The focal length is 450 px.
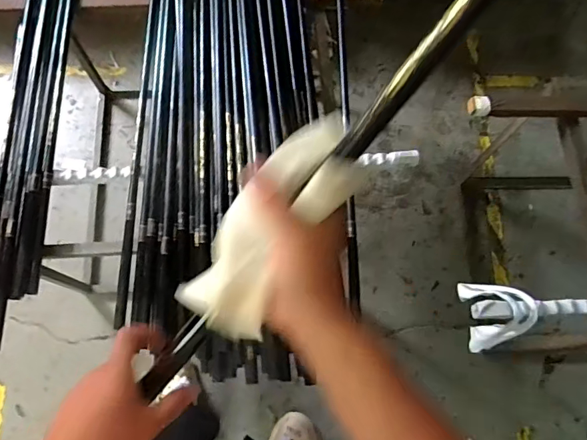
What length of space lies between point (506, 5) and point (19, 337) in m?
1.73

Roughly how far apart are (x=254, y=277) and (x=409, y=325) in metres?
1.06

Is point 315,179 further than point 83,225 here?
No

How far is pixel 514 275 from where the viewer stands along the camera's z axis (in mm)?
1321

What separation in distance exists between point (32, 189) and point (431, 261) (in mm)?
1023

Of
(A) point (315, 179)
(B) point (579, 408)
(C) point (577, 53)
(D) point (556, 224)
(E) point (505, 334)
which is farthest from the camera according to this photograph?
(C) point (577, 53)

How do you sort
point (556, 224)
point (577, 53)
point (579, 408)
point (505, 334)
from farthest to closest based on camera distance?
point (577, 53), point (556, 224), point (579, 408), point (505, 334)

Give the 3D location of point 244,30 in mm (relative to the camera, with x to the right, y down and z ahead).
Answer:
(-98, -378, 899)

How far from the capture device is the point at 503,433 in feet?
3.79

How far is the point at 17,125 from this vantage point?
0.84 m

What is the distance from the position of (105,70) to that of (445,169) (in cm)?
113.2

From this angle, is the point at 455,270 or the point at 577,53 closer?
the point at 455,270

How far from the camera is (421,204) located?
1.37 meters

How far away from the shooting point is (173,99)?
883 mm

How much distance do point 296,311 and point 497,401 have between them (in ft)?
3.56

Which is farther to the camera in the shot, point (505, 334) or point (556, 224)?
point (556, 224)

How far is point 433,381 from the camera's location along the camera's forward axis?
123.6cm

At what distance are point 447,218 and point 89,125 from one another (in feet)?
3.75

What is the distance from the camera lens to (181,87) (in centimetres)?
88.3

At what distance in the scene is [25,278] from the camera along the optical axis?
763 mm

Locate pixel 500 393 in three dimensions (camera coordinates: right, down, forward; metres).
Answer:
(0.527, 0.442, 1.179)

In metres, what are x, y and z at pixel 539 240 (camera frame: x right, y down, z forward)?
(0.750, 0.062, 1.413)

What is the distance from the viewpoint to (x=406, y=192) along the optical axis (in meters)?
1.39
